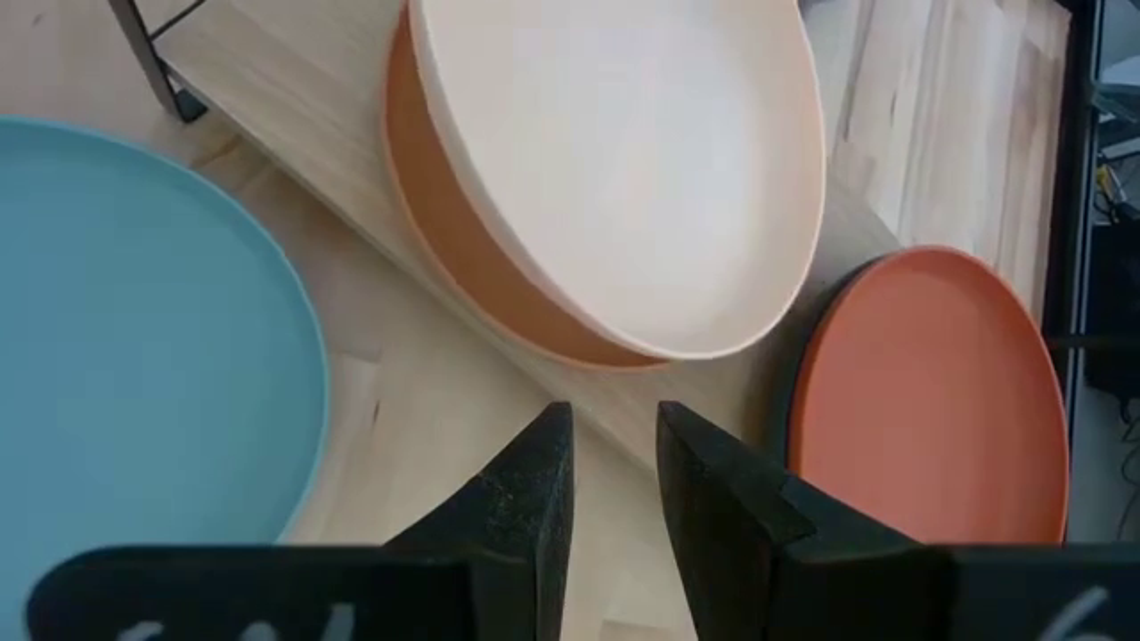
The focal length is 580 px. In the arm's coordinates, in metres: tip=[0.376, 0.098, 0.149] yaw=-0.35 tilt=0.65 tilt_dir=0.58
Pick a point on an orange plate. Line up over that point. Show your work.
Orange plate: at (928, 438)
Spot straight below the gripper: (443, 412)
Offset right in the picture ≈ 0.238 m
Offset up in the picture ≈ -0.014 m
Picture right, in the arm's axes = (cos(yaw), sin(yaw)) = (cos(-0.35), sin(-0.35)) = (0.939, -0.343)
Picture up, in the arm's axes = (-sin(yaw), cos(yaw)) = (0.343, 0.939)
Move = offset right × picture right + offset up × picture up = 0.238 × (0.939, -0.343) + (-0.014) × (0.343, 0.939) = (0.219, -0.095) m
Goal = tip + move = (0.376, 0.098) + (0.219, -0.095) = (0.595, 0.003) m
Distance to move = √(0.219² + (-0.095)²) = 0.239 m
Lined up before moving (within 0.02 m)? 0.239 ≥ 0.02, so no
